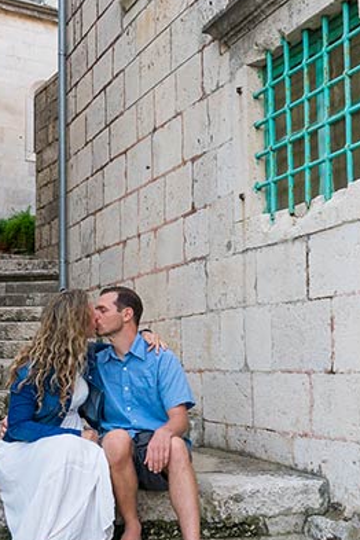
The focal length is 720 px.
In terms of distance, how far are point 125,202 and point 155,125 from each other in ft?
2.51

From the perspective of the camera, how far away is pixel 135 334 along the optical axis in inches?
144

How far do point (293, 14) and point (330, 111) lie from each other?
2.08 feet

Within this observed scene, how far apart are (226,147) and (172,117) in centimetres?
93

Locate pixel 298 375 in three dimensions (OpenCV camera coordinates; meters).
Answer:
(0.66, 0.58, 3.93)

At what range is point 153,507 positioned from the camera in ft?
11.4

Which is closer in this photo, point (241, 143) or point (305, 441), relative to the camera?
point (305, 441)

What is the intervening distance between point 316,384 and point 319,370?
8 centimetres

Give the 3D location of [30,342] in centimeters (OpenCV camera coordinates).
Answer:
(-70, 35, 343)

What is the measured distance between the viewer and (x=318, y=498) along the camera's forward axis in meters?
3.59

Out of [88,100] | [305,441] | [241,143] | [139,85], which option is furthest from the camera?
[88,100]

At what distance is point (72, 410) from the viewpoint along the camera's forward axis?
3397 mm

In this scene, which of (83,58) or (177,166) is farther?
(83,58)

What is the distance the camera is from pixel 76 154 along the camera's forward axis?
763 centimetres

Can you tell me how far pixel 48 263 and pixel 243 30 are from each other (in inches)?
162

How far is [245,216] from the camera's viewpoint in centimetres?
461

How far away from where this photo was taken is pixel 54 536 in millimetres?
2983

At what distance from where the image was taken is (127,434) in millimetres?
3269

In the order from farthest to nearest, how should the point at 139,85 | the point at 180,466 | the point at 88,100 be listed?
the point at 88,100 > the point at 139,85 > the point at 180,466

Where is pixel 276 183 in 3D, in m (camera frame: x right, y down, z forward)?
(0.57, -0.49, 4.44)

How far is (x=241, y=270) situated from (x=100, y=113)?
9.94ft

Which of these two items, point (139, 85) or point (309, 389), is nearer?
point (309, 389)

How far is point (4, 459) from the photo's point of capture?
126 inches
